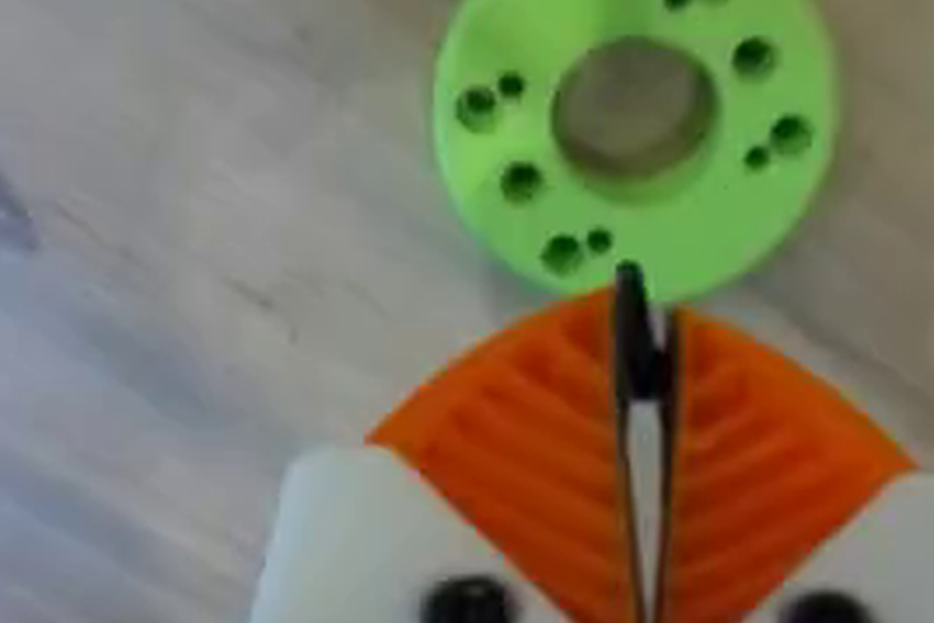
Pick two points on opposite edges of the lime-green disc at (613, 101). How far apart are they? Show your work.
Actual span ≈ 8.7 cm
Opposite edges: (435, 101), (837, 101)
Span in the image = 837 − 435 = 402 px
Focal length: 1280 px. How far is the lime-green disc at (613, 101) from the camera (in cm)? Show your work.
Depth = focal length × actual span ÷ span in the image = 1280 × 8.7 ÷ 402 = 27.7 cm
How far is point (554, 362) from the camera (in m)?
0.177
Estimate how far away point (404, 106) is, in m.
0.295
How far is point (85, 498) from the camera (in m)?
0.329
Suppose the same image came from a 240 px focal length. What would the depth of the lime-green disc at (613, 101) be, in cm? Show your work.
Depth = focal length × actual span ÷ span in the image = 240 × 8.7 ÷ 402 = 5.2 cm
